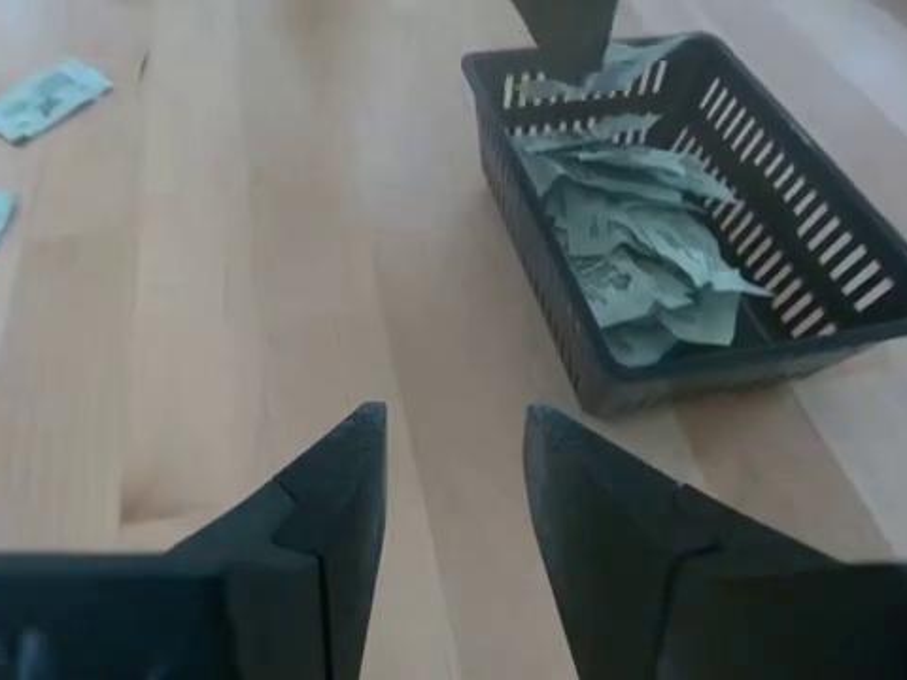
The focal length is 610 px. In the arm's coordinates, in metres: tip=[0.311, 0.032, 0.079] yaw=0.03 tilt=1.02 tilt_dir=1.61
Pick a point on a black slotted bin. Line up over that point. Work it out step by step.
Black slotted bin: at (809, 242)
Spot straight below the gripper: (438, 589)
Gap right in the image ≈ 0.135 m
Gap up in the image ≈ 0.109 m
Image right, in the arm's axes = (cos(yaw), sin(yaw)) = (cos(0.03), sin(0.03)) = (1.000, 0.030)
Image up, in the arm's axes = (-sin(yaw), cos(yaw)) = (-0.030, 1.000)
Move = gap right × image right + gap up × image up = 0.135 × (1.000, 0.030) + 0.109 × (-0.030, 1.000) = (0.132, 0.113) m
New position = tip + move = (0.311, 0.032) + (0.132, 0.113) = (0.443, 0.145) m
Length of the move = √(0.132² + 0.113²) = 0.174 m
Already lined up (within 0.02 m)? 0.174 ≥ 0.02, so no
